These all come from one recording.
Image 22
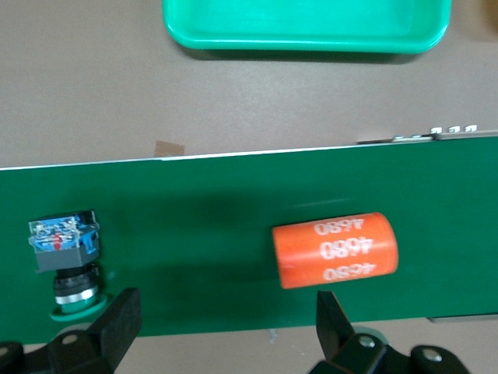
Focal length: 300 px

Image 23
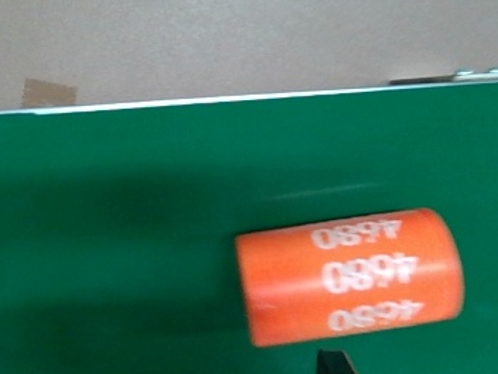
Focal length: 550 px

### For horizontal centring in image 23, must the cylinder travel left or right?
left

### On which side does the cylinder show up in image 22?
right

